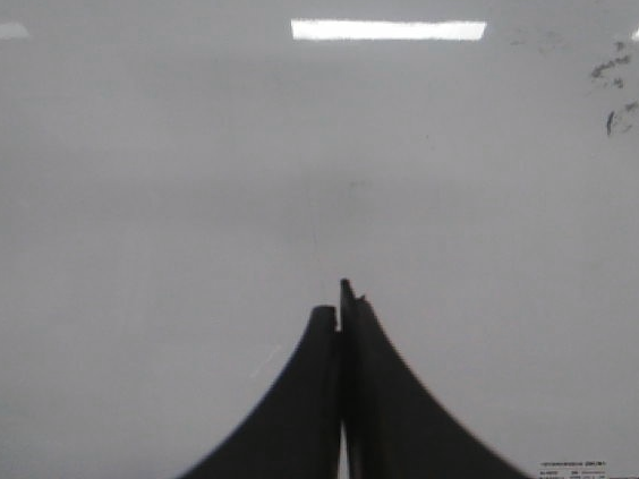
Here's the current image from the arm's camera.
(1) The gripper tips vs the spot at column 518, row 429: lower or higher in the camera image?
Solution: In the camera image, the gripper tips appear higher than the spot at column 518, row 429.
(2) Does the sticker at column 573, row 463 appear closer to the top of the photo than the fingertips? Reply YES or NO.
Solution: NO.
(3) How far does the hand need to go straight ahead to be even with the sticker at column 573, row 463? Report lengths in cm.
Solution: About 21.2 cm along the axis.
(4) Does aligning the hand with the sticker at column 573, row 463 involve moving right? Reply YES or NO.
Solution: YES
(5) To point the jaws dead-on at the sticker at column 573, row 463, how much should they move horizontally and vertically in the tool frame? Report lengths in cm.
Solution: Move 16.6 cm right and 25.0 cm down.
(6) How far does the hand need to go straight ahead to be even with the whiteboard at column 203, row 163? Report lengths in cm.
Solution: Around 23.8 cm forward.
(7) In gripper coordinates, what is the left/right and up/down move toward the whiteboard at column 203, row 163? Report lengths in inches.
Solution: You'd move 3.4 in left and 1.4 in down.
